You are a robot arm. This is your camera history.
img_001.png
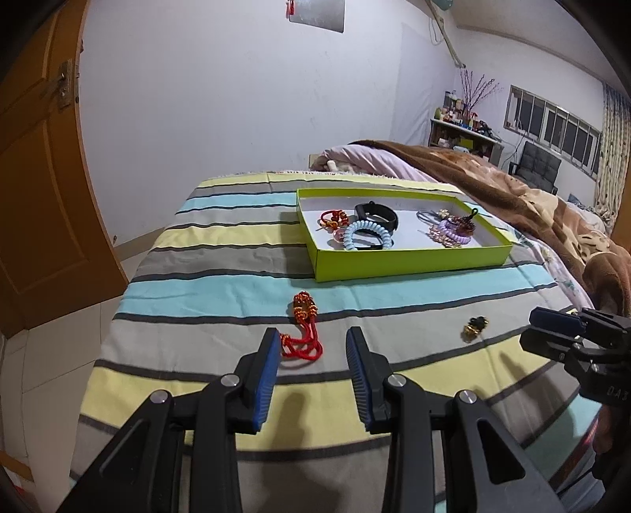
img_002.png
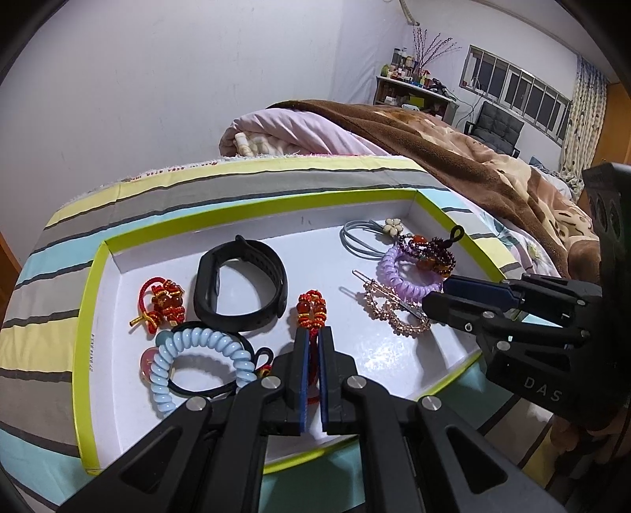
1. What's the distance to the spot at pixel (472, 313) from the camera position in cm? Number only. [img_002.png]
11.2
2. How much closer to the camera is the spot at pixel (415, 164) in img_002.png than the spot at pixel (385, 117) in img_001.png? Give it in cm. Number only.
119.3
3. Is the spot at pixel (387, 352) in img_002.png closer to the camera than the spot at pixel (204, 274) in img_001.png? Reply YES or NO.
YES.
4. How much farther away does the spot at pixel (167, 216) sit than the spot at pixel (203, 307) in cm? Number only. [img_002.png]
7.6
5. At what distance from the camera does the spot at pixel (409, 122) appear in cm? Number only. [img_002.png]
71.2
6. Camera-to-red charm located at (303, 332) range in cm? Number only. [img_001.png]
17.7
